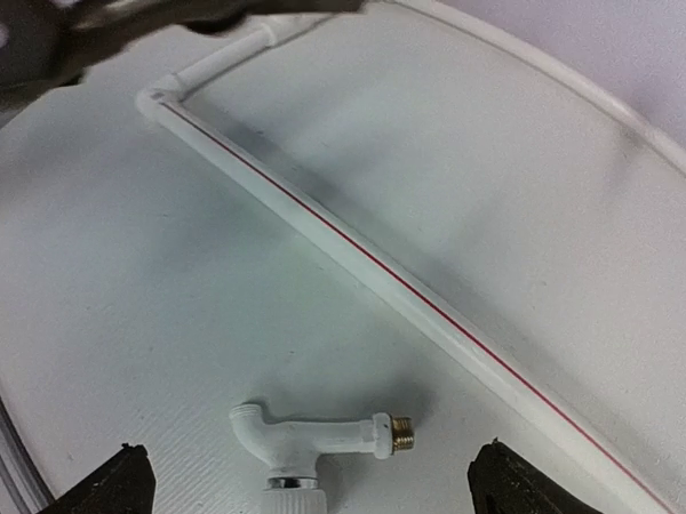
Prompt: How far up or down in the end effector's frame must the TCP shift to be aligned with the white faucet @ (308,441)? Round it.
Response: 4 inches down

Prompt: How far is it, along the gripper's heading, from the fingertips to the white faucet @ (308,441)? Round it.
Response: 3 inches

